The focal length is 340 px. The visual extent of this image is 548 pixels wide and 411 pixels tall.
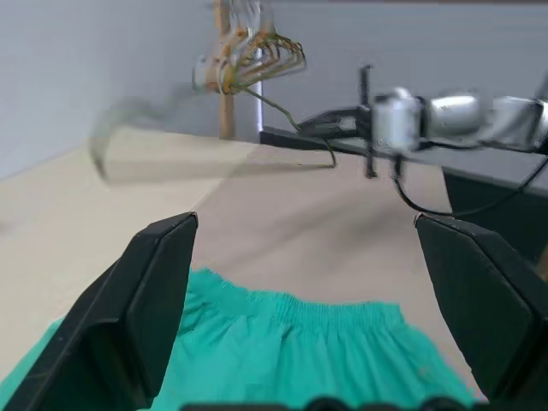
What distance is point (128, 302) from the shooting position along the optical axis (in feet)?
0.202

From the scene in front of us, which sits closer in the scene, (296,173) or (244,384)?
(244,384)

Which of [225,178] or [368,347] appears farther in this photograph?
[225,178]

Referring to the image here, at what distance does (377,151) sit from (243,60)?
1.341 ft

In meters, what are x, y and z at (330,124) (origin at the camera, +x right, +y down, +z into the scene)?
(0.066, -0.094, 0.380)

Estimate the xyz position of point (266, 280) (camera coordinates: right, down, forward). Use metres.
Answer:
(-0.007, 0.085, 0.387)

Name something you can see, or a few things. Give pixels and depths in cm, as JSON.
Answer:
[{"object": "gathered waistband", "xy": [291, 312], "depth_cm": 31.4}]

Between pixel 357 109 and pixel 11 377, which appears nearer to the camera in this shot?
pixel 11 377

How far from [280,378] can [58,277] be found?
29.1cm

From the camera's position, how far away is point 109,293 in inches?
2.51

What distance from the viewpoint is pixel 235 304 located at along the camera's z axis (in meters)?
0.328

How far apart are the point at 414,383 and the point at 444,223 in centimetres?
22.0

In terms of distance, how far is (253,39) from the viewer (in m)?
0.699

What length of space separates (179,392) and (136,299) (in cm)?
23.5

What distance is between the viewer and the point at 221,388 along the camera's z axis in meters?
0.255

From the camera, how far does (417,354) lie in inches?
10.55

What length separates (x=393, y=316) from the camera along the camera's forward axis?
11.92 inches

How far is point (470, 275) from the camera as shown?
7.7cm
